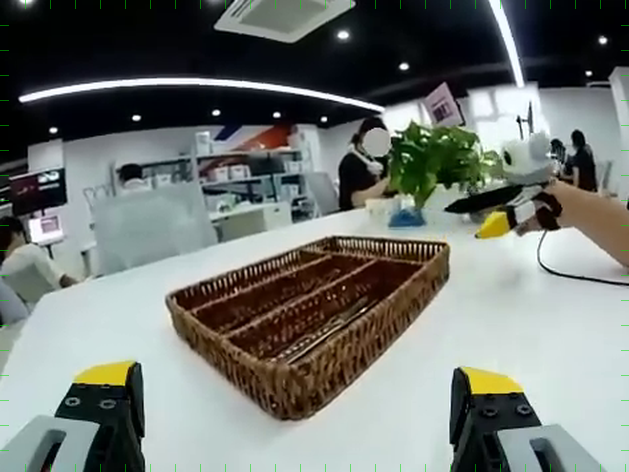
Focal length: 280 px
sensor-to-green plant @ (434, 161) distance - 0.7 metres
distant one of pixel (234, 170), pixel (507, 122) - Pixel (234, 170)
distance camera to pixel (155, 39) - 2.1 metres
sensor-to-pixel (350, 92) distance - 4.7 metres
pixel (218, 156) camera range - 5.1 metres
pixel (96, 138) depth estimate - 3.7 metres
